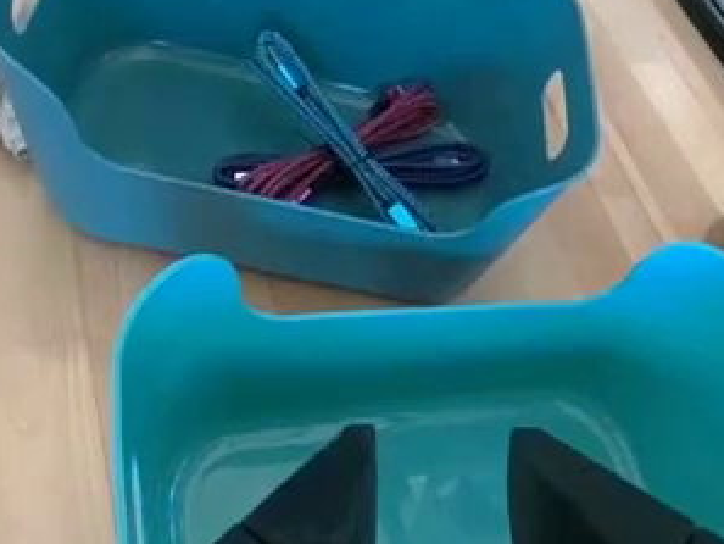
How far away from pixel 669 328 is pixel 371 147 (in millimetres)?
204

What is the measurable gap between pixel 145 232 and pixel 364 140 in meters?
0.15

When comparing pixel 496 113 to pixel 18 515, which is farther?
pixel 496 113

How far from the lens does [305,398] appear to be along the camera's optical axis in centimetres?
35.6

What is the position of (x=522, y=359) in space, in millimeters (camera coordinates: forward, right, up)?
(384, 79, -43)

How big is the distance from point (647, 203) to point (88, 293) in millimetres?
363

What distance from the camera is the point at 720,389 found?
0.36 metres

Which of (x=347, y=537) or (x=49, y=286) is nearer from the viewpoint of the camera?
(x=347, y=537)

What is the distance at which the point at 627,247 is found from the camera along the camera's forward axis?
50.6 cm

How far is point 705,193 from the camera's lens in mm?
559

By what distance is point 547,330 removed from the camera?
370 mm

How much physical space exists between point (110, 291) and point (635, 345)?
0.846 feet

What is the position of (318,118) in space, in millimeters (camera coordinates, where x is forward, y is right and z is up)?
(454, -24, 86)

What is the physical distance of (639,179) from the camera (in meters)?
0.55

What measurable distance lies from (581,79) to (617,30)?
28.1 centimetres

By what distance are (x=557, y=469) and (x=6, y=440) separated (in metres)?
0.31

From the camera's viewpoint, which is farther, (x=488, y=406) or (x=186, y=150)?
(x=186, y=150)

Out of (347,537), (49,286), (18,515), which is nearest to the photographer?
(347,537)

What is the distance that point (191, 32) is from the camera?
1.592 ft

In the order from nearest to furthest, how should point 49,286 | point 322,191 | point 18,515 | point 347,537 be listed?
point 347,537 < point 18,515 < point 49,286 < point 322,191

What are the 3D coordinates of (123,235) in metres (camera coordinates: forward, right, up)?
(0.390, -0.116, 0.017)

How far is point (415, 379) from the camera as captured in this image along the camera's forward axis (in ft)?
1.22

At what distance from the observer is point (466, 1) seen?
18.49 inches
